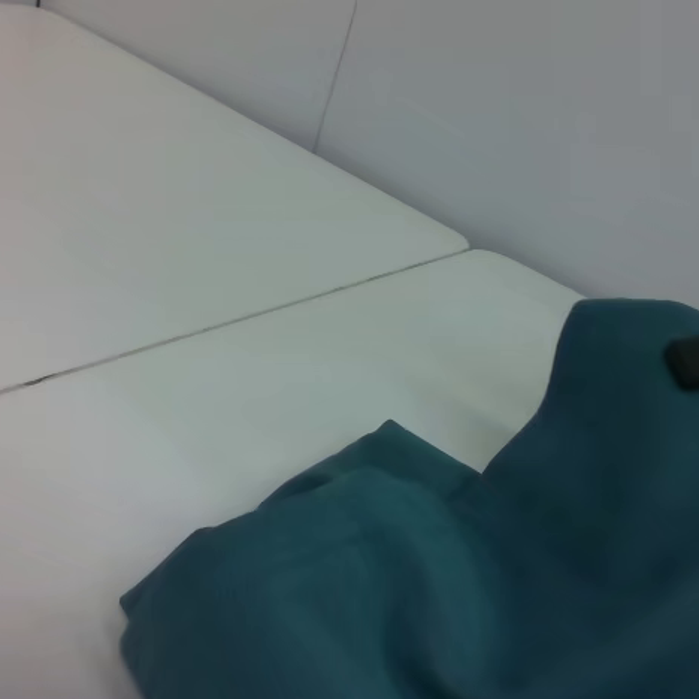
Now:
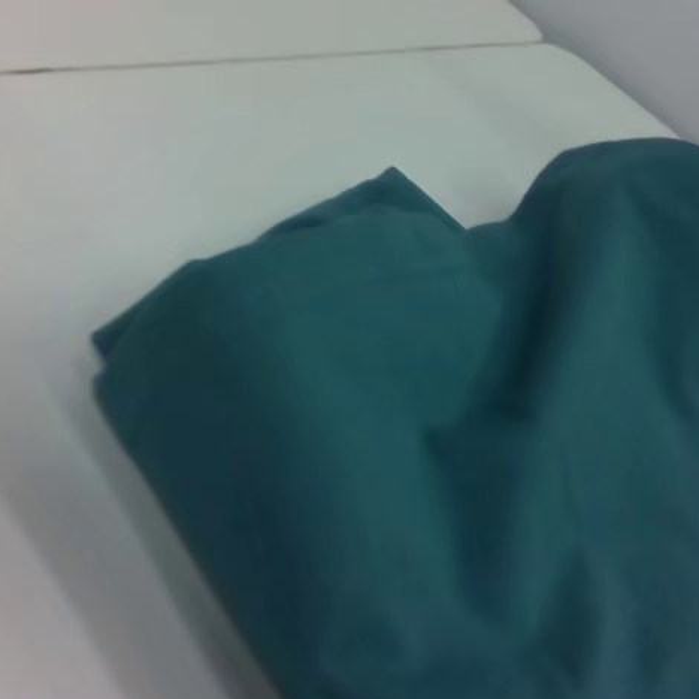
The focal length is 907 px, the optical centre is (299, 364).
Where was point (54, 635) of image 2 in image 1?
out of view
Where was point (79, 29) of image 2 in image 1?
[72, 330]
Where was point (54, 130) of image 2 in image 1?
[64, 426]
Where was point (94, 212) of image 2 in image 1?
[108, 493]
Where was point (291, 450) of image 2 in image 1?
[308, 687]
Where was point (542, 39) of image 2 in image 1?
[470, 246]
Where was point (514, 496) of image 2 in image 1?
[507, 690]
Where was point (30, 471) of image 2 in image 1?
out of view
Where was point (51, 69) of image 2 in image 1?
[54, 371]
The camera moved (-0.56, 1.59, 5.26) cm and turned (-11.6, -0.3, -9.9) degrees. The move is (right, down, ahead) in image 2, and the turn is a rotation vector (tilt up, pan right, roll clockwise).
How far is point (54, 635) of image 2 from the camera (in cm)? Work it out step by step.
Same point in image 1: out of view, so can't triangulate
Depth ≈ 20.4 cm
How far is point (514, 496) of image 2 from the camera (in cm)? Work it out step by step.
Same point in image 1: (507, 690)
Lens distortion: small
Without the rotation = (507, 690) rotated by (11.6, 0.3, 9.9) degrees = (460, 524)
Parallax in x = 460 − 514 = -54 px
Pixels from centre = 460 − 299 = 161 px
Depth = (focal length × move right − pixels from centre × move ahead) ÷ parallax = (907 × (-0.56) − 161 × 5.26) ÷ (-54) = (-507.92 − 846.86) ÷ (-54) = -1354.78 ÷ (-54) = 25.1 cm
